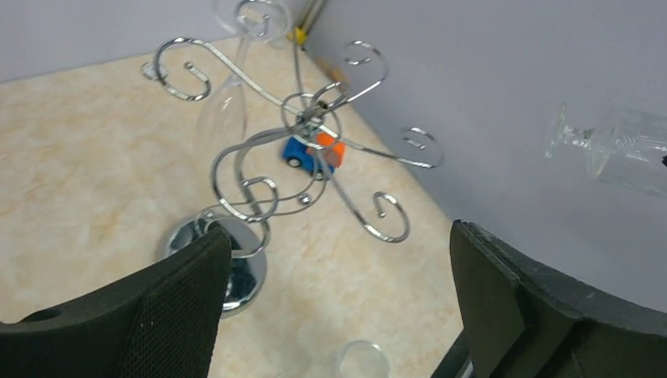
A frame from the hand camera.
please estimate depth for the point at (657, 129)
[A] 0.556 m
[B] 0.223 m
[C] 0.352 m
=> C
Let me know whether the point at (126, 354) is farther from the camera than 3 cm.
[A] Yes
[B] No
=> A
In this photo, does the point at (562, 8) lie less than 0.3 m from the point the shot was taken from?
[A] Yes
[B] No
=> B
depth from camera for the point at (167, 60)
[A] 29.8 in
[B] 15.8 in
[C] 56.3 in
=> A
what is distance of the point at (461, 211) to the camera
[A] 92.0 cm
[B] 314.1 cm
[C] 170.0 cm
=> A
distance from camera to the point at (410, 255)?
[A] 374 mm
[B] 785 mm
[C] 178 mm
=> B
